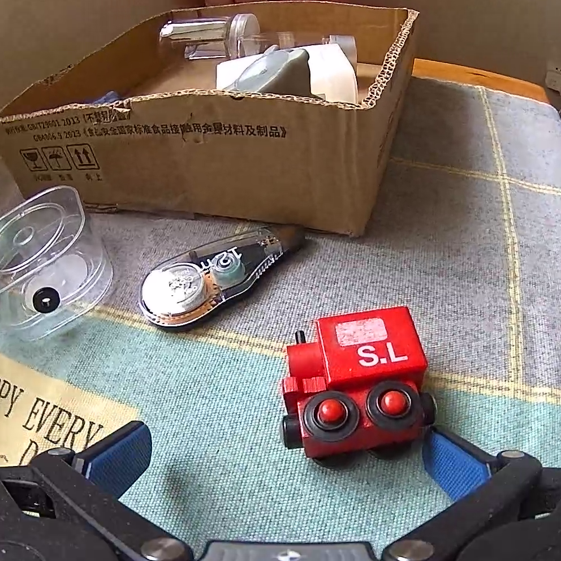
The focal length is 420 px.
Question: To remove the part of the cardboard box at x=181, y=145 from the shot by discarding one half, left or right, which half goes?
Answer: Left

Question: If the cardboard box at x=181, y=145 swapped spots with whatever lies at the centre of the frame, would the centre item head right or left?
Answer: Left

